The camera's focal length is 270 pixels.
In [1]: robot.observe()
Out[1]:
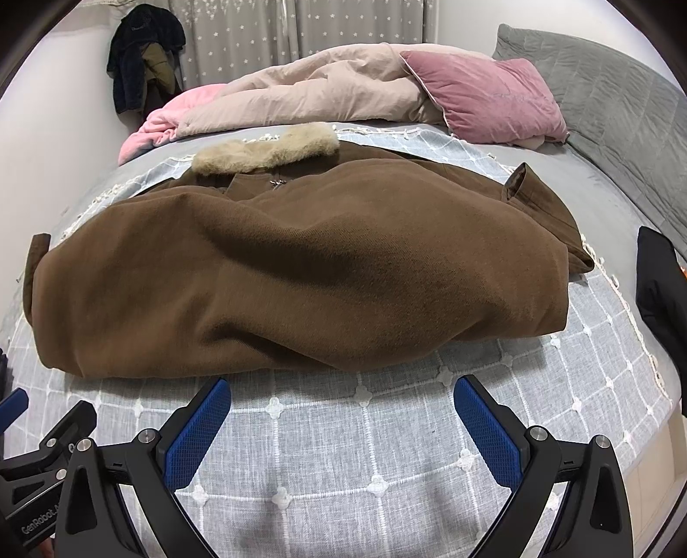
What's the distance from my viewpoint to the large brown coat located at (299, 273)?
0.180 metres

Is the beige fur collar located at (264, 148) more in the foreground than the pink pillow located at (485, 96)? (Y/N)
Y

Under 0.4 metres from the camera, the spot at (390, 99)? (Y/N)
N

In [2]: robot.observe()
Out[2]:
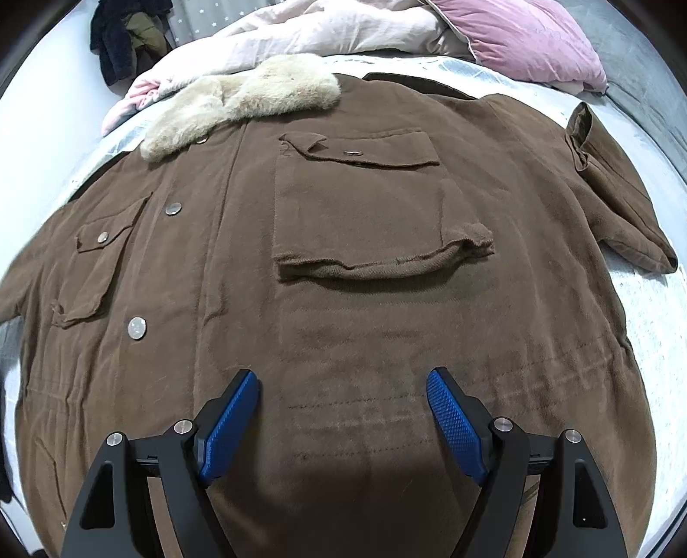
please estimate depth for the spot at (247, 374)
0.102 metres

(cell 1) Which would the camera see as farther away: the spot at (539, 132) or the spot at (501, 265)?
The spot at (539, 132)

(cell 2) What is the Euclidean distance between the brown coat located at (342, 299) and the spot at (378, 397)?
0.047 metres

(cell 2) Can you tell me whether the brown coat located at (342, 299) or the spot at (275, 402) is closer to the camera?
The spot at (275, 402)

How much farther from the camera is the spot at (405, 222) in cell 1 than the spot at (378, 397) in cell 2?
0.079 metres

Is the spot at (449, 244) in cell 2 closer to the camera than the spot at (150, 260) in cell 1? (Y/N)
Y

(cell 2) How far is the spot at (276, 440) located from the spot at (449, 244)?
0.120 metres

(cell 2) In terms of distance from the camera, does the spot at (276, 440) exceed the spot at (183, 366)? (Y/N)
N

